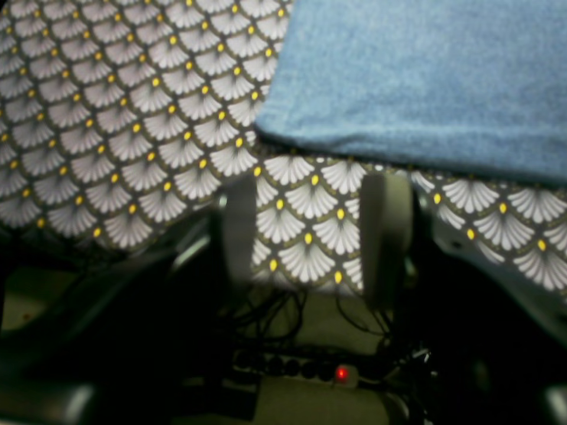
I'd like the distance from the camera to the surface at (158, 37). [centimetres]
26.8 centimetres
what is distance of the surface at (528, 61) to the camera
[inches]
8.4 inches
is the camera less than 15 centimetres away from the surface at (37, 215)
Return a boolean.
false
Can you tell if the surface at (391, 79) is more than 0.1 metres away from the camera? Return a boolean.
true
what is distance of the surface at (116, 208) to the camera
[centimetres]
22.2 centimetres
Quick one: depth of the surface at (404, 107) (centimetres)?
21.6 centimetres
